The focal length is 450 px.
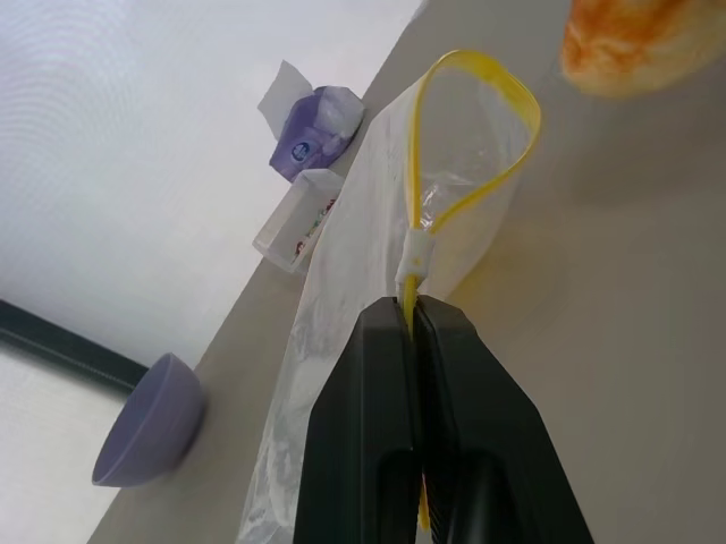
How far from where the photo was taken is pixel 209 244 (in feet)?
2.561

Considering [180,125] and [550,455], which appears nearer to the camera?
[550,455]

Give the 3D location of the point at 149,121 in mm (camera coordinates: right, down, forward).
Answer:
(-343, -244, 714)

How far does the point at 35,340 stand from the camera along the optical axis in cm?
69.1

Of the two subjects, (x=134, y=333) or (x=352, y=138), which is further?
(x=134, y=333)

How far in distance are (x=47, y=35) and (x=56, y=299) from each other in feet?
1.314

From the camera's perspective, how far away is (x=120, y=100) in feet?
2.274

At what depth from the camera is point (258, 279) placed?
0.566m

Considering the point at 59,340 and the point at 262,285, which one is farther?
the point at 59,340

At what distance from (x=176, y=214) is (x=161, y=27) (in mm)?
292

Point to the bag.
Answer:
(374, 260)

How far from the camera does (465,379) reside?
0.068 meters

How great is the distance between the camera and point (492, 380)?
2.69 inches

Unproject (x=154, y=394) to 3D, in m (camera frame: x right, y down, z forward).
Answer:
(-0.229, 0.135, 0.491)

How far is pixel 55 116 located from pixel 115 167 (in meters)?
0.106

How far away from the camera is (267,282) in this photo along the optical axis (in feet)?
1.719

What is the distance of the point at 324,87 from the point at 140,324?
502mm

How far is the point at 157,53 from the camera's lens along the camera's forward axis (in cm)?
69.5
